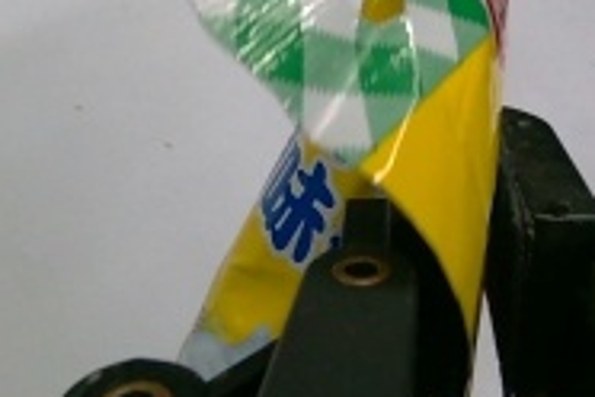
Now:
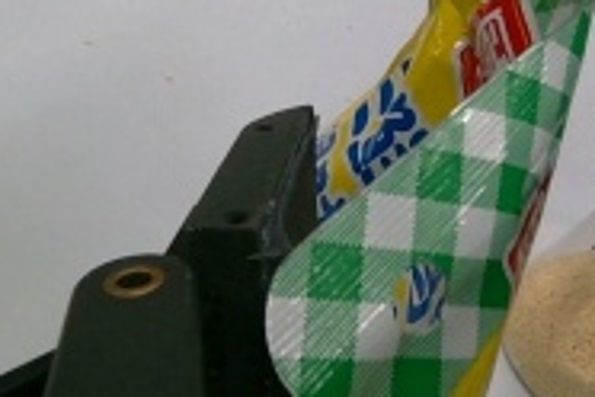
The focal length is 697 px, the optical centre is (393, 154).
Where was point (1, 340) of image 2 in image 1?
out of view
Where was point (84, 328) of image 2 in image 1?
on the gripper
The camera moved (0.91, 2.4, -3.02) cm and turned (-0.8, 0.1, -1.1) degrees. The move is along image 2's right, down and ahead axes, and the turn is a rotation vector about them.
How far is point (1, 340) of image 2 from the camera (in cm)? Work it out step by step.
In image 1: out of view, so can't triangulate
Depth by eye ≈ 22.4 cm
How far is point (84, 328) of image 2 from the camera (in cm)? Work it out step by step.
In image 1: it moves with the camera, so can't triangulate
Depth by eye ≈ 6.5 cm
